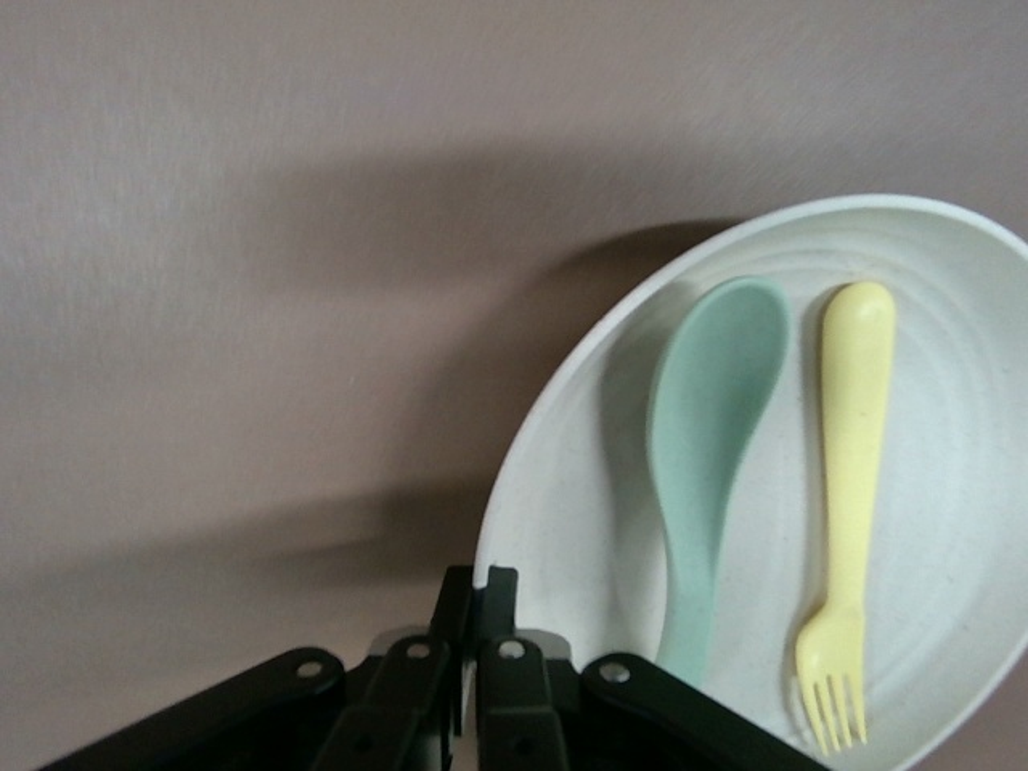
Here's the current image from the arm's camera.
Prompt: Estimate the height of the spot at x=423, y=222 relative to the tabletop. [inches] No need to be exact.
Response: It's 0 inches up.

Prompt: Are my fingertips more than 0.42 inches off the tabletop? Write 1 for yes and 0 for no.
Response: 1

